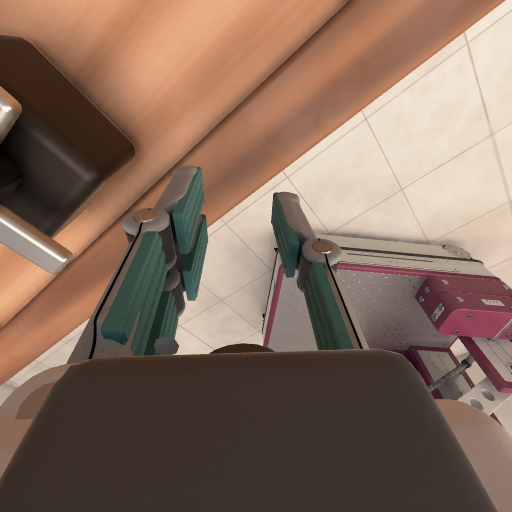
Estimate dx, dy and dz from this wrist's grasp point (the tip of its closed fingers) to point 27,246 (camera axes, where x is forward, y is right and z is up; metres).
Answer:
(-0.005, -0.099, -0.011)

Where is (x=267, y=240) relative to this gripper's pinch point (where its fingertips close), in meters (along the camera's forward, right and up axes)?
(0.983, 0.056, 0.049)

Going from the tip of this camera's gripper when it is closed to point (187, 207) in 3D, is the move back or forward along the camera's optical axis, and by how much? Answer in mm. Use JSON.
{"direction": "back", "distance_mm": 30}

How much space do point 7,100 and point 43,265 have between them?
0.073m

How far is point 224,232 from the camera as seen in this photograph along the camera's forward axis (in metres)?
1.092

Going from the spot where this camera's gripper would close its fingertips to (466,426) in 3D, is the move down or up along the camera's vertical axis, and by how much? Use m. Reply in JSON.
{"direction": "down", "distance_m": 0.040}

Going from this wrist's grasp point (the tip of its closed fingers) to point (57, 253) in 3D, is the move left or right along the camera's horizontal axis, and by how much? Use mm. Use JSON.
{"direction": "left", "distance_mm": 88}

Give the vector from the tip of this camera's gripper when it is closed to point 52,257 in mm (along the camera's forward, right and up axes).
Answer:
(-2, -90, -16)

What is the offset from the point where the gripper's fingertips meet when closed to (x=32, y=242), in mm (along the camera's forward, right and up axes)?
(-6, -95, -9)

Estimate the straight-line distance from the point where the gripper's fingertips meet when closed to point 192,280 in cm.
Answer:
3.7

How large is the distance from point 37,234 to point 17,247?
11 mm

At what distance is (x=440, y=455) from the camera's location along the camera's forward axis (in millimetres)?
18

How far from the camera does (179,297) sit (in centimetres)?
10.9

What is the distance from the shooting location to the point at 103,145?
0.149 m

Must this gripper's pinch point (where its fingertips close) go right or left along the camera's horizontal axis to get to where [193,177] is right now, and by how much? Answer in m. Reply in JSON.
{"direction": "left", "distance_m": 0.020}

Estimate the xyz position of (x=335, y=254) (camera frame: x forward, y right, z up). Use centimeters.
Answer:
(9.8, 2.9, 0.1)

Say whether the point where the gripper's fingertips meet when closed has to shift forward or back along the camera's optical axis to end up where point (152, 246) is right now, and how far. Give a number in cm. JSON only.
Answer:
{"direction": "back", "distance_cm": 5.3}

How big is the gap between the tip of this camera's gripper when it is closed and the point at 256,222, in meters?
0.942

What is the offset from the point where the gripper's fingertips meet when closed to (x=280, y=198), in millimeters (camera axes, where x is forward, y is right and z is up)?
(2, 20, 13)
